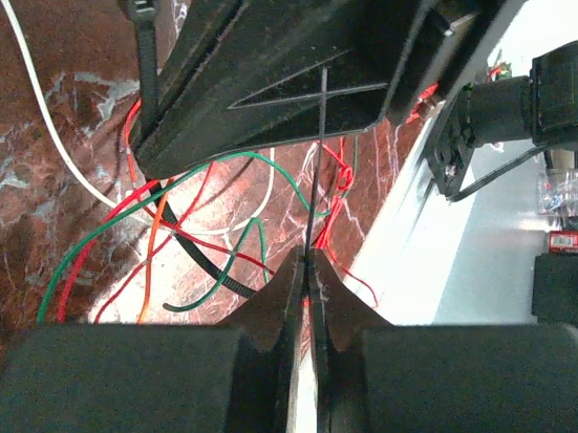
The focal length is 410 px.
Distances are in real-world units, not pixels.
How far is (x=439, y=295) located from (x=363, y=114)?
0.945ft

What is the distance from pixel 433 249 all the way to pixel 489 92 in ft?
0.52

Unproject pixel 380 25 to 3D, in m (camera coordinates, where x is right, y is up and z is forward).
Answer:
(0.024, 0.049, 0.103)

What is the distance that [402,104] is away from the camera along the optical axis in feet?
0.41

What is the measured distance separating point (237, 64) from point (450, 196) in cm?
33.0

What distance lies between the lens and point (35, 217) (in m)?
0.14

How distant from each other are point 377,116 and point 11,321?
0.450 ft

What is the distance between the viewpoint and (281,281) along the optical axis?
0.11 meters

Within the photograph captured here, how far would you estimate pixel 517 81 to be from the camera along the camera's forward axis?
366mm

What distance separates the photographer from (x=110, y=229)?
0.527 ft

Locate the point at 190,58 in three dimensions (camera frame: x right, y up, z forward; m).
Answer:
(-0.026, 0.041, 0.107)

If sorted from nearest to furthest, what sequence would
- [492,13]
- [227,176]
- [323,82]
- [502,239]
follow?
1. [492,13]
2. [323,82]
3. [227,176]
4. [502,239]

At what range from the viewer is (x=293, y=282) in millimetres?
108

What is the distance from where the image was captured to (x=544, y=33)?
607mm

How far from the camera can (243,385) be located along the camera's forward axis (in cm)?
4.0

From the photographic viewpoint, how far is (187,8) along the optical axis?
0.602 feet

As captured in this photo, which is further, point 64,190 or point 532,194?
point 532,194

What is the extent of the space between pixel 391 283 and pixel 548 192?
1.728 ft

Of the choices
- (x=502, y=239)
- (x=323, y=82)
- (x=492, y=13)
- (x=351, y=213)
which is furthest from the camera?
(x=502, y=239)

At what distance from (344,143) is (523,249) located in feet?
1.53

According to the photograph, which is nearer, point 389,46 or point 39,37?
point 389,46

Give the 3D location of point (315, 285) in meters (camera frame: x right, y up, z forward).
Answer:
(0.007, -0.018, 0.105)

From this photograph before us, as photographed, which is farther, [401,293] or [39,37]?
[401,293]
